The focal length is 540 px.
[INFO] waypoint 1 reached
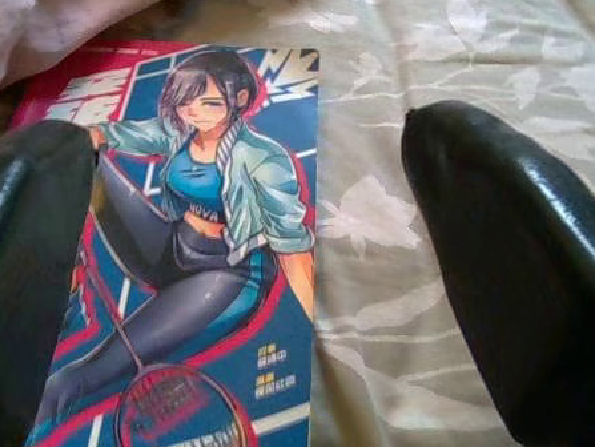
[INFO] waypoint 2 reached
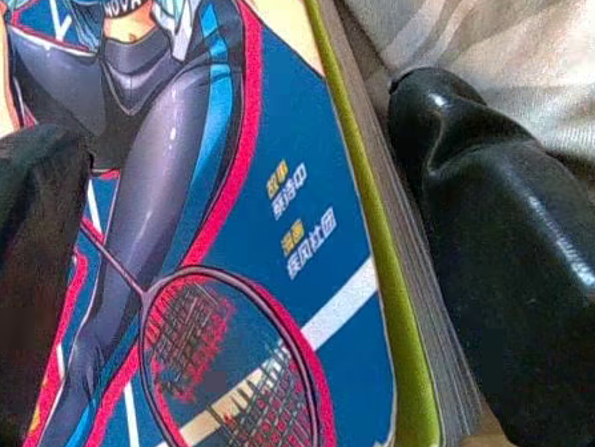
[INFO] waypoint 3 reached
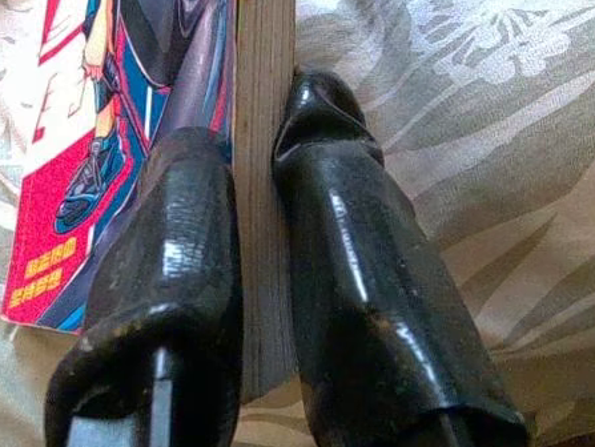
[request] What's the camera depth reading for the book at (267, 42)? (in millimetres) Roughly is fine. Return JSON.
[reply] {"value_mm": 93}
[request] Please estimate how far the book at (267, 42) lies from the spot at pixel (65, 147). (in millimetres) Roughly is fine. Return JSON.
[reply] {"value_mm": 113}
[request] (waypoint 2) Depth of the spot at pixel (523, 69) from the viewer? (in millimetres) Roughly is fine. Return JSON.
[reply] {"value_mm": 93}
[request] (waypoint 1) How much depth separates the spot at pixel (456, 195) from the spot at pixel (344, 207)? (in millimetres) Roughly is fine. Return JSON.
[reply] {"value_mm": 162}
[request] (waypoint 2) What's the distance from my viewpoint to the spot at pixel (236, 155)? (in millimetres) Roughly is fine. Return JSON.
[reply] {"value_mm": 106}
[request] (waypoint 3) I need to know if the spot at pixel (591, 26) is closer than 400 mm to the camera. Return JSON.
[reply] {"value": true}
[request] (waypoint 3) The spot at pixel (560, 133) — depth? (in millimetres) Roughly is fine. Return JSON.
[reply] {"value_mm": 153}
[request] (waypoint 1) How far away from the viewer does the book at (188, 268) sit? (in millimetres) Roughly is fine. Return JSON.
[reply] {"value_mm": 208}
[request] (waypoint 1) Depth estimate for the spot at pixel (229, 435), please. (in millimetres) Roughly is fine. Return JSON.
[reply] {"value_mm": 180}
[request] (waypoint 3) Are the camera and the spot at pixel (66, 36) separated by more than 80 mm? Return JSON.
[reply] {"value": true}
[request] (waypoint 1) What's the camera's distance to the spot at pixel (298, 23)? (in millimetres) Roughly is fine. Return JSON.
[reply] {"value_mm": 309}
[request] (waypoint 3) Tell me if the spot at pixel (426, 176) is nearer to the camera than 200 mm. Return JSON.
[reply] {"value": true}
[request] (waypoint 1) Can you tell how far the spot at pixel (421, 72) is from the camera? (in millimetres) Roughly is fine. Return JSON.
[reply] {"value_mm": 303}
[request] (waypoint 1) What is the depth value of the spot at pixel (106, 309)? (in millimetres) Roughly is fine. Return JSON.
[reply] {"value_mm": 195}
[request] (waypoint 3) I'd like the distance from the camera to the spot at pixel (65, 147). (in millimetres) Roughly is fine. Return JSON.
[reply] {"value_mm": 177}
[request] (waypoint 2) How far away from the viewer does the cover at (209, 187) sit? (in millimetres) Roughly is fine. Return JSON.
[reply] {"value_mm": 112}
